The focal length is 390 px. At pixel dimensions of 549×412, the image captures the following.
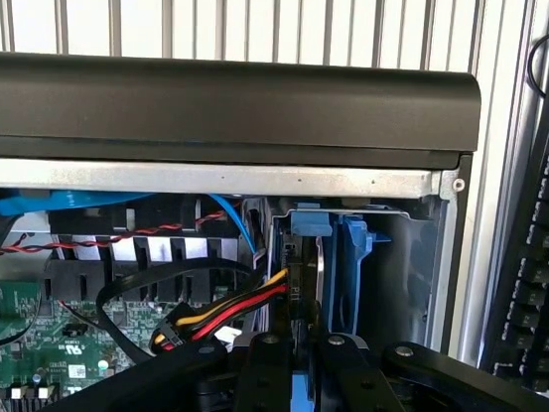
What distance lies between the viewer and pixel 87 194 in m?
0.15

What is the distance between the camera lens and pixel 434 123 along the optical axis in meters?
0.14

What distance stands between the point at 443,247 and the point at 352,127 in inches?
2.47

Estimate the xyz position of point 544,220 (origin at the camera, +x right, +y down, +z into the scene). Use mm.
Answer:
(212, 12, 308)

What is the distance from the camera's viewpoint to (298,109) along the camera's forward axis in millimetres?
141

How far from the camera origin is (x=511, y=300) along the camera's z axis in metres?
0.33

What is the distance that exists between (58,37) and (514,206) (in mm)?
398

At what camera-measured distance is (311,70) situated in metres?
0.14

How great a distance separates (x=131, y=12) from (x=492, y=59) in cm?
28.8

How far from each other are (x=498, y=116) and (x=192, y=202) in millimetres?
270

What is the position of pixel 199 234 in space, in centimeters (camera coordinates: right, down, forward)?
(-4.2, 1.6, 21.4)

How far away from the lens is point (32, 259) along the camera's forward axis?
30.6 centimetres

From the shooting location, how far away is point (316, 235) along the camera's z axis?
0.16 metres

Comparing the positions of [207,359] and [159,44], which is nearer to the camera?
[207,359]

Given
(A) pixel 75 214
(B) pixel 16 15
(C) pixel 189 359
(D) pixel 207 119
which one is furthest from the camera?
(B) pixel 16 15

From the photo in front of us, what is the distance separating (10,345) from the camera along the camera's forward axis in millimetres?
306

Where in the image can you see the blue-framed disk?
(307,309)

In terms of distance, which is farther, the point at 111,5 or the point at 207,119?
the point at 111,5
